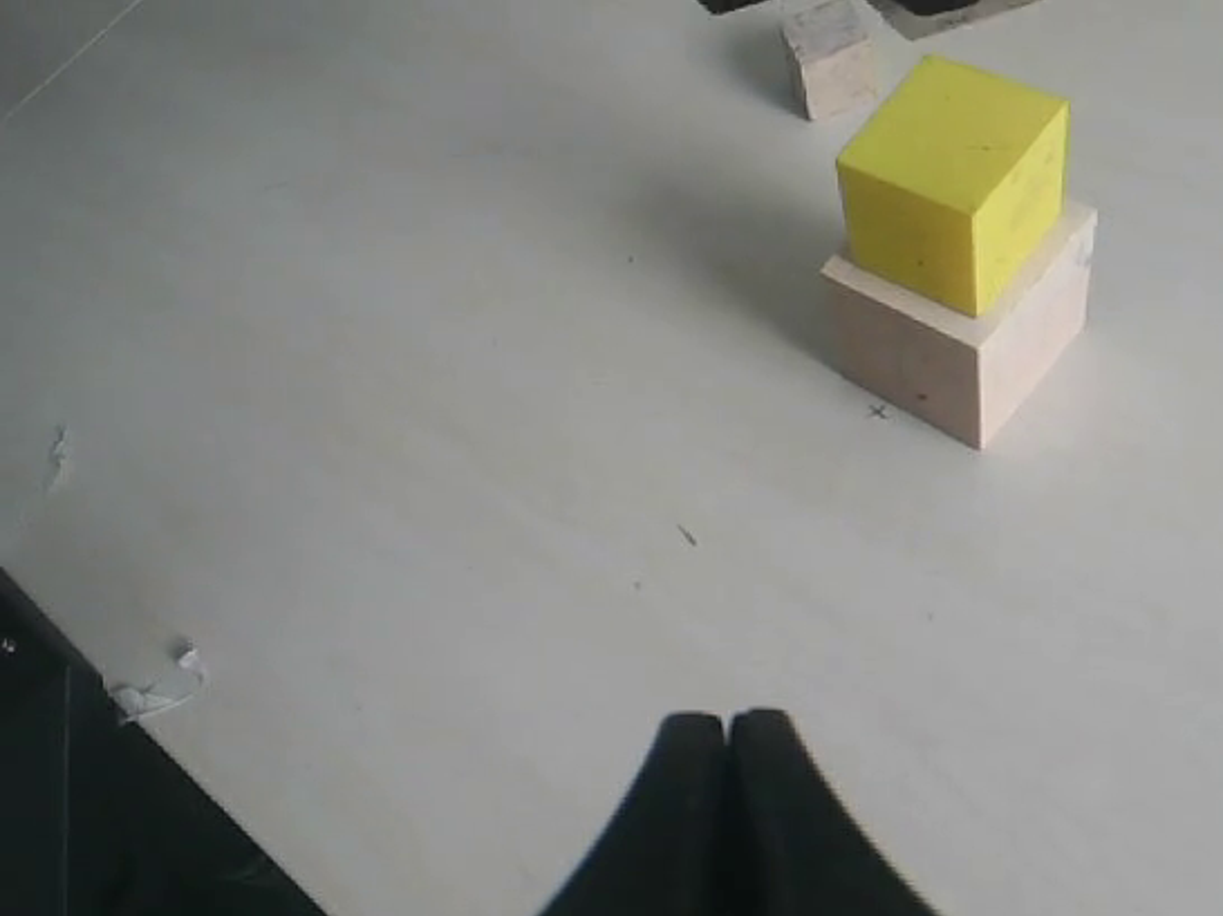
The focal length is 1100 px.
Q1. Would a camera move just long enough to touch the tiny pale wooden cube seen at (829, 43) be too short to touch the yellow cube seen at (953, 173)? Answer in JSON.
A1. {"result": "no"}

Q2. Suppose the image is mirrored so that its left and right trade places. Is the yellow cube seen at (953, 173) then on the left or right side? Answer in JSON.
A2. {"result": "left"}

